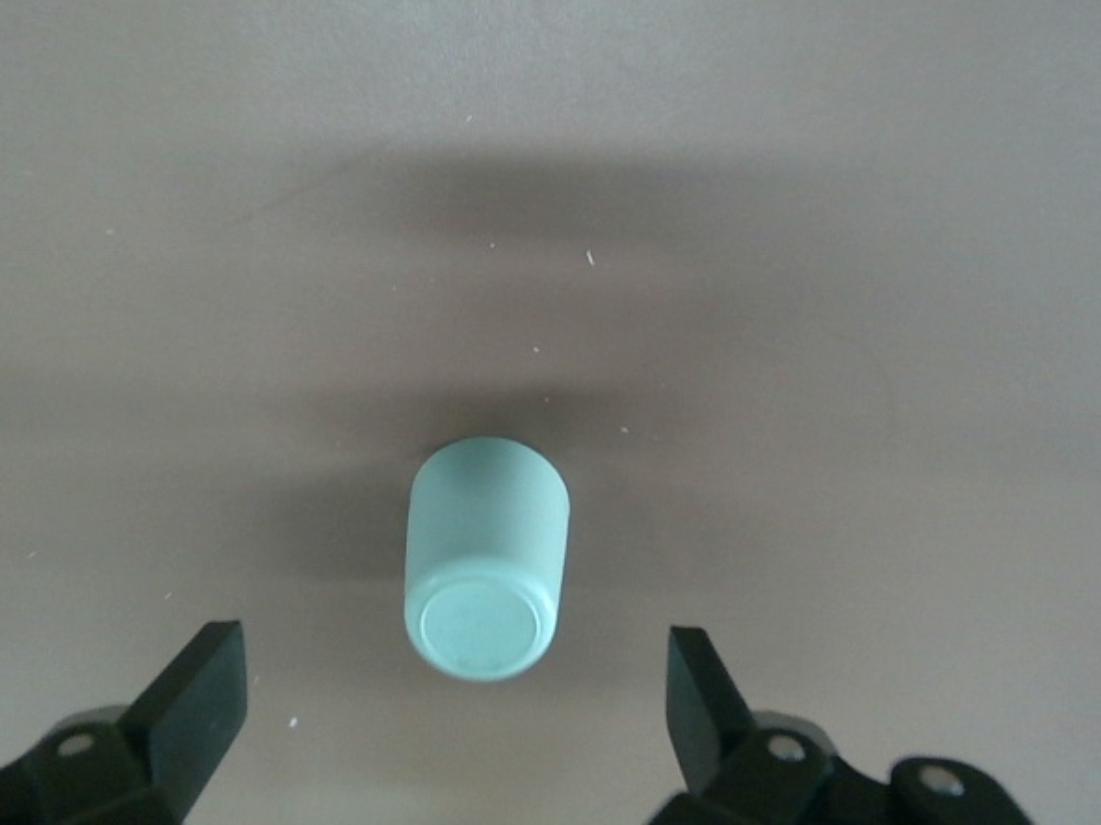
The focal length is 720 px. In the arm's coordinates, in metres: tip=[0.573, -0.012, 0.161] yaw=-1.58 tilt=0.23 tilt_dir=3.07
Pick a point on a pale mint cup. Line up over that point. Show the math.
Pale mint cup: at (491, 560)
Going straight down, the gripper lands at: (488, 391)
Error right in the image ≈ 0.003 m
Error up in the image ≈ -0.039 m
Image right, in the arm's axes = (cos(yaw), sin(yaw)) = (cos(-1.58), sin(-1.58)) = (-0.009, -1.000)
Image up, in the arm's axes = (-sin(yaw), cos(yaw)) = (1.000, -0.009)
Move = error right * image right + error up * image up = 0.003 * (-0.009, -1.000) + (-0.039) * (1.000, -0.009) = (-0.039, -0.003) m
Target = tip + move = (0.573, -0.012) + (-0.039, -0.003) = (0.534, -0.015) m
Length of the move = sqrt((-0.039)^2 + (-0.003)^2) = 0.039 m
Lined up before the move (within 0.02 m)? 0.039 >= 0.02, so no
